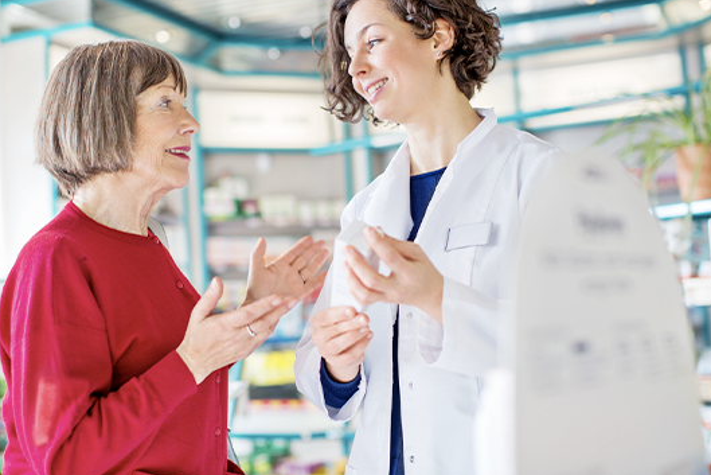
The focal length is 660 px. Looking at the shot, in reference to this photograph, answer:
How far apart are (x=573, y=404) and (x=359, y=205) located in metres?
1.07

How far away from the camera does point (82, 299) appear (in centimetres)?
120

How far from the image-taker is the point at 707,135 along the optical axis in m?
3.81

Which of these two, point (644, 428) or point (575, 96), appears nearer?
point (644, 428)

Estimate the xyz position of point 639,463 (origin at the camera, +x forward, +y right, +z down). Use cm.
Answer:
(82, 34, 27)

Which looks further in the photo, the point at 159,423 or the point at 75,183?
the point at 75,183

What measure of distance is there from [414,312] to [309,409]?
3649mm

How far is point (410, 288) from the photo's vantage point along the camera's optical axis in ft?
3.56

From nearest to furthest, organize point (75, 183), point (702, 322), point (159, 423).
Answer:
point (159, 423) → point (75, 183) → point (702, 322)

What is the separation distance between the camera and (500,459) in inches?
29.0

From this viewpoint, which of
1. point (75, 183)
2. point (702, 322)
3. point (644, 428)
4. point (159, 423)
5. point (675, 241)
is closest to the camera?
point (644, 428)

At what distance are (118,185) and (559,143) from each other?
490 centimetres

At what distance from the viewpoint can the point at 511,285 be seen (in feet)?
2.62

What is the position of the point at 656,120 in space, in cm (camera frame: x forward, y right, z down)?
(422, 190, -74)

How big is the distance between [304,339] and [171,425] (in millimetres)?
443

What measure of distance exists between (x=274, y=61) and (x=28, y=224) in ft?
8.78

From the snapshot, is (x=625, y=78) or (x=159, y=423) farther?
(x=625, y=78)

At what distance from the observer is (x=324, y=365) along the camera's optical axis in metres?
1.53

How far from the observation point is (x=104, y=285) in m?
1.27

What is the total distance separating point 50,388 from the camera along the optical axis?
1111mm

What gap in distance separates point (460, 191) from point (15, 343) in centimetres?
93

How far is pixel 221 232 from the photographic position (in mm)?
5625

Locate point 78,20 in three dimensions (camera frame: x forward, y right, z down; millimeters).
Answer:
(4958, -2112, -1651)
